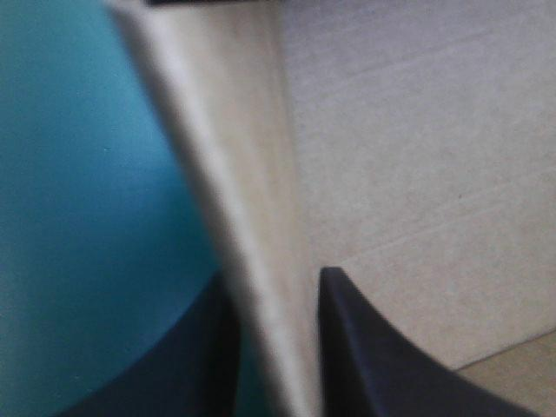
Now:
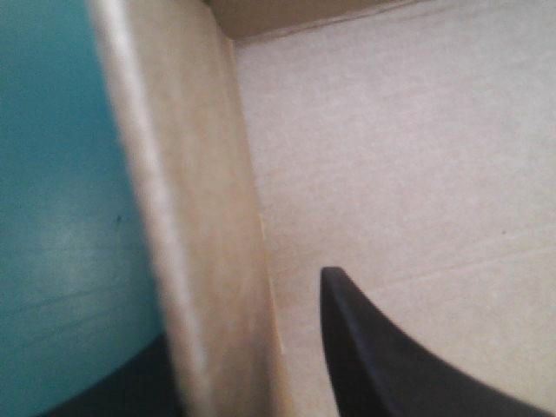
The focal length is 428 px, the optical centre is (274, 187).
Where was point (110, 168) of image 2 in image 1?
[101, 116]
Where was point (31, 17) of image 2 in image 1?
[65, 26]
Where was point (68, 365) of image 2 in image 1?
[53, 242]
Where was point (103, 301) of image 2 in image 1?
[85, 198]
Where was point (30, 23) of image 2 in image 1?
[64, 29]
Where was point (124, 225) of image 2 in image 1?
[105, 151]
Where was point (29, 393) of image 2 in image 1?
[20, 262]
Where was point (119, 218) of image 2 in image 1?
[102, 147]
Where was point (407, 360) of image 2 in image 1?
on the gripper
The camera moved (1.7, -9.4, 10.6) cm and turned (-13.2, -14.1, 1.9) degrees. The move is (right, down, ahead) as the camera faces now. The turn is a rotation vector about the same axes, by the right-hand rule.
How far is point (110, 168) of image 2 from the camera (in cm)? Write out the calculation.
Same point in image 1: (101, 116)
Lens distortion: small
Corrected for the turn = (101, 116) rotated by (13.2, 14.1, -1.9) degrees = (204, 21)
Parallax in y = 21 - 168 = -147 px
Pixels from centre = 21 - 187 = -166 px
Depth = (focal length * move down - pixels from centre * move ahead) / parallax = (428 * (-9.4) - (-166) * 10.6) / (-147) = (-4023.2 - (-1759.6)) / (-147) = -2263.6 / (-147) = 15.4 cm
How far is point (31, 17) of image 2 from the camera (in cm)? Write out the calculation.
Same point in image 1: (65, 26)
Lens distortion: small
Corrected for the turn = (65, 26) rotated by (13.2, 14.1, -1.9) degrees = (161, -72)
Parallax in x = 161 - 31 = 130 px
Pixels from centre = 161 - 274 = -113 px
Depth = (focal length * move right - pixels from centre * move ahead) / parallax = (428 * 1.7 - (-113) * 10.6) / 130 = (727.6 - (-1197.8)) / 130 = 1925.4 / 130 = 14.8 cm
